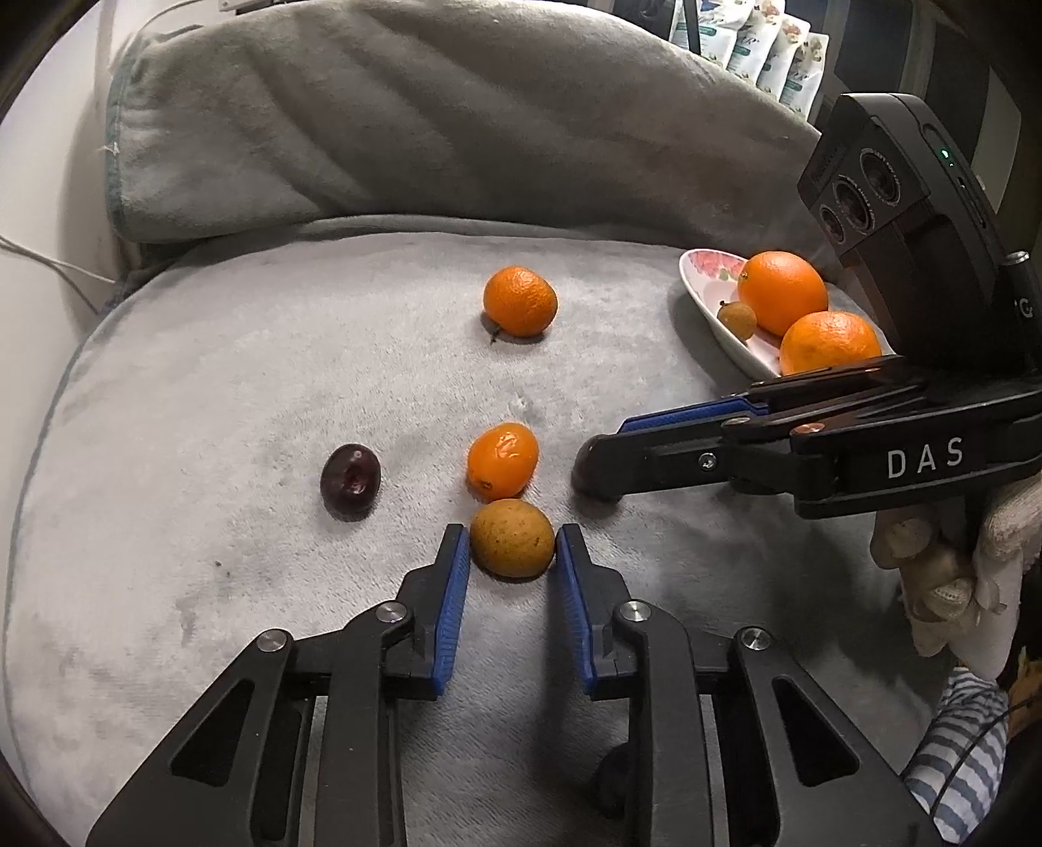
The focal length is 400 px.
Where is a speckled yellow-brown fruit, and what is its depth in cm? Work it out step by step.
Pixel: (512, 536)
Edges: (511, 499), (511, 578)
Size in the image = 578 − 499 = 79 px
Real size ≈ 2.5 cm
Distance from the camera = focal length × real size ÷ size in the image = 400 × 2.5 ÷ 79 = 12.7 cm
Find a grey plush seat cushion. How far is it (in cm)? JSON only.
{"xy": [175, 530], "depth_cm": 10.5}
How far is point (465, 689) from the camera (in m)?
0.096
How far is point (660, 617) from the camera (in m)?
0.075
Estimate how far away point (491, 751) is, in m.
0.085
